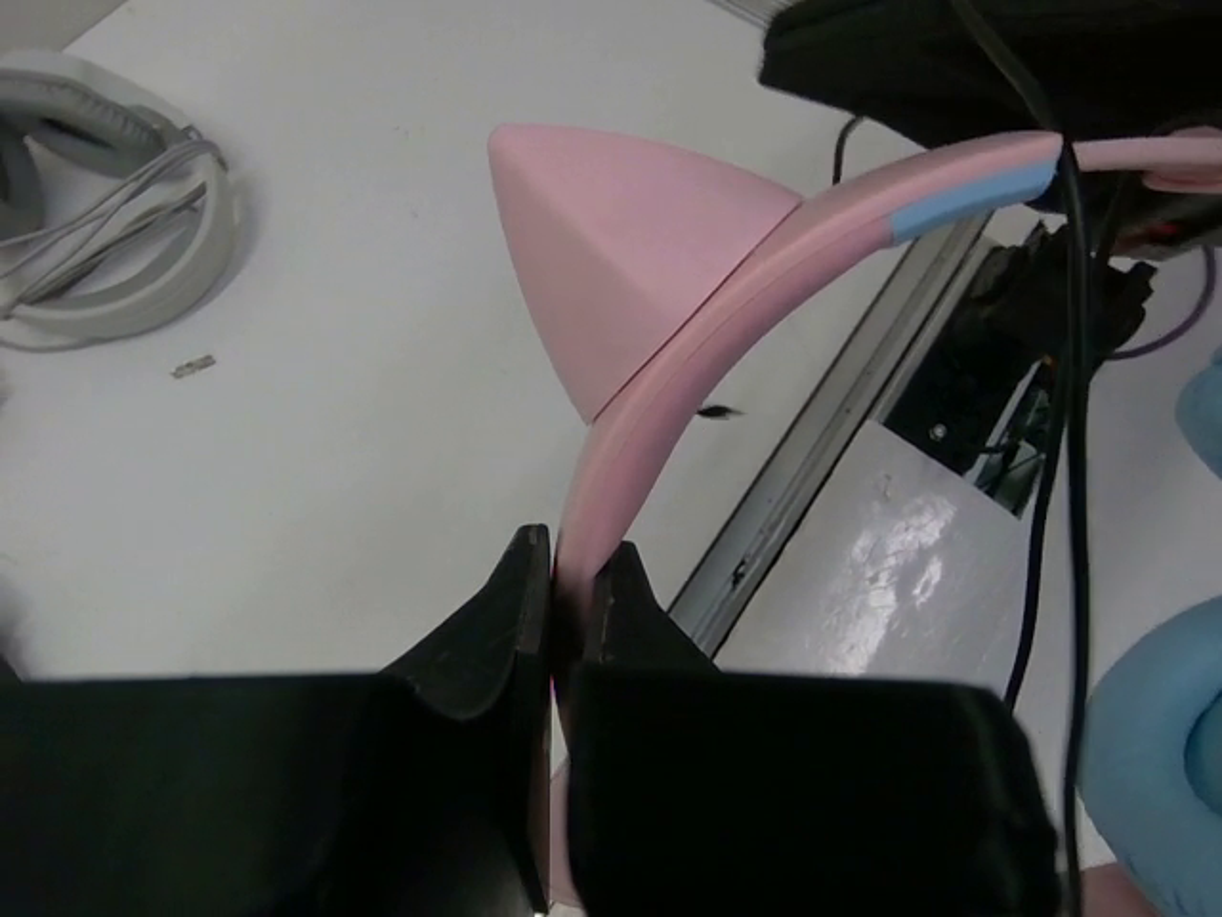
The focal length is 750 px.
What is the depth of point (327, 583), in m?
0.502
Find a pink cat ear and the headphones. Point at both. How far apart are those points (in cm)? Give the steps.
Pink cat ear: pixel (625, 228), depth ≈ 11.4 cm
Headphones: pixel (69, 106), depth ≈ 52.1 cm
Offset in the image plane ≈ 43.9 cm
Depth offset = 52.1 - 11.4 = 40.7 cm
Total distance = √(offset in the image plane² + depth offset²) = √(43.9² + 40.7²) = 59.9 cm
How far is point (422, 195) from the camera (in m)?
0.609
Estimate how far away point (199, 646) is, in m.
0.485
